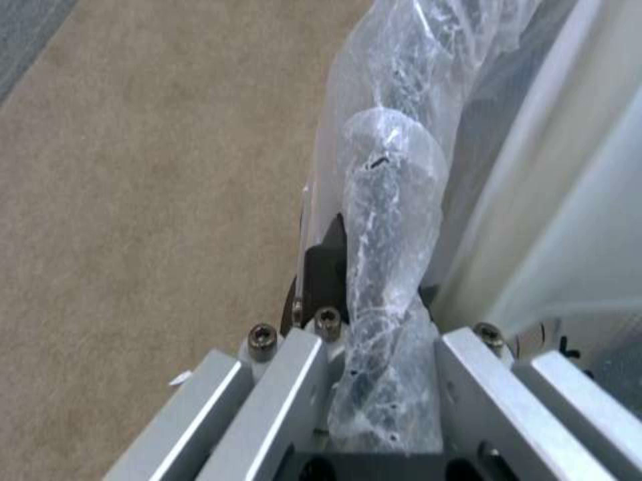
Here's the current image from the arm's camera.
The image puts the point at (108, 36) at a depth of 64.2 cm.
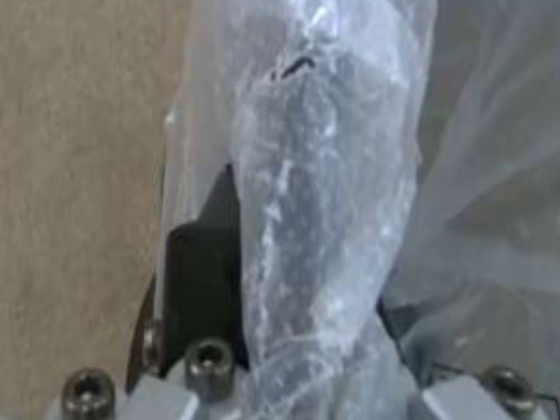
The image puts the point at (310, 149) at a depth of 9.9 cm.
